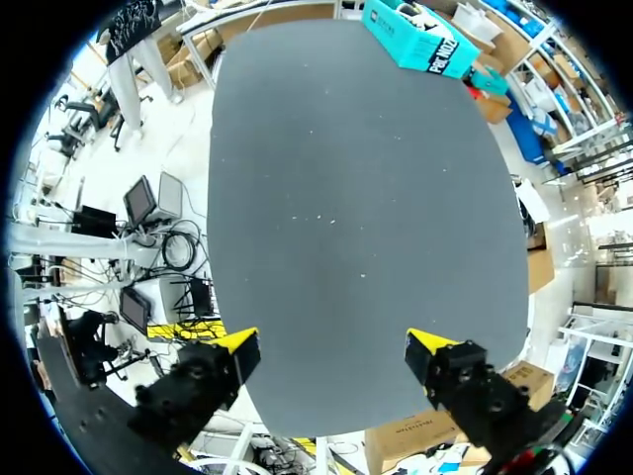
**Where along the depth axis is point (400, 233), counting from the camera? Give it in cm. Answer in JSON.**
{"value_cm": 33.1}

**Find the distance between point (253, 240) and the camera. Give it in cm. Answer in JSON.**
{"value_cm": 31.9}

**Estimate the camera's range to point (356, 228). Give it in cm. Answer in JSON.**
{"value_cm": 32.8}

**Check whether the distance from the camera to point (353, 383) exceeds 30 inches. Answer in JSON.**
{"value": false}

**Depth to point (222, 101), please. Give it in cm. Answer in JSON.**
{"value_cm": 33.1}

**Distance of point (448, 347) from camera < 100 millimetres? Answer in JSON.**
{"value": true}

